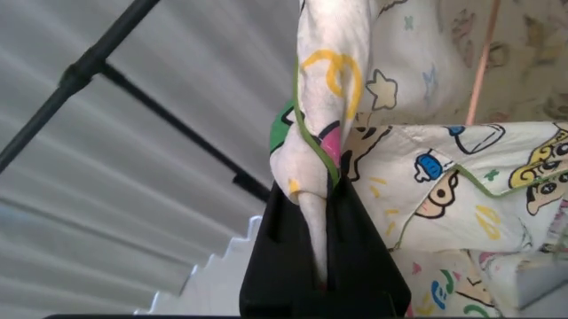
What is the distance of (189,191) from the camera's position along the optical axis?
1.443 meters

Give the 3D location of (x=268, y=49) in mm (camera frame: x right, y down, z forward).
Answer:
(-57, -441, 1124)

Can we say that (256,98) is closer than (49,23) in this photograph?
No

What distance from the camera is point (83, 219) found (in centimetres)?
130.0

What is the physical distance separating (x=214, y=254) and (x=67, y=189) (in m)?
0.877

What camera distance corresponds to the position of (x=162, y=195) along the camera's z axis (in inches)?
54.80

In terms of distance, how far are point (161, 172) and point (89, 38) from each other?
0.617 m

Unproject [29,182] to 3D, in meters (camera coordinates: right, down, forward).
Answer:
(-1.005, 0.085, 1.124)

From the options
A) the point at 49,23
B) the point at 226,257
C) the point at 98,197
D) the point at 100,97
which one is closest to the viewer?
the point at 49,23

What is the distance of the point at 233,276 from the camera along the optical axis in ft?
5.280

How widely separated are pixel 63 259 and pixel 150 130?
80.3cm

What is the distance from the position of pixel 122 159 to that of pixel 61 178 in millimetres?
238

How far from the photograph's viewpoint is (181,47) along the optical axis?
103.9 cm

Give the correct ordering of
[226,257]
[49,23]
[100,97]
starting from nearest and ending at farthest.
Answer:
[49,23]
[100,97]
[226,257]

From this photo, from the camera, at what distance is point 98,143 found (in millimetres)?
1145

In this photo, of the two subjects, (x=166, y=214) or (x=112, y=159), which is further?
(x=166, y=214)

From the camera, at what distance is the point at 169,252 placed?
162.2 centimetres

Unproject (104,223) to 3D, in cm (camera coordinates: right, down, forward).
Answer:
(-84.8, 29.6, 135.2)

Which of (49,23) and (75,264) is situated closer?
(49,23)

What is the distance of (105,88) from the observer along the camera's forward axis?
40.11 inches

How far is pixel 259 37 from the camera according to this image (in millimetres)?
1090

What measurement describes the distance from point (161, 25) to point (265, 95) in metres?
0.477

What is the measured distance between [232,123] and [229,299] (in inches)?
37.16
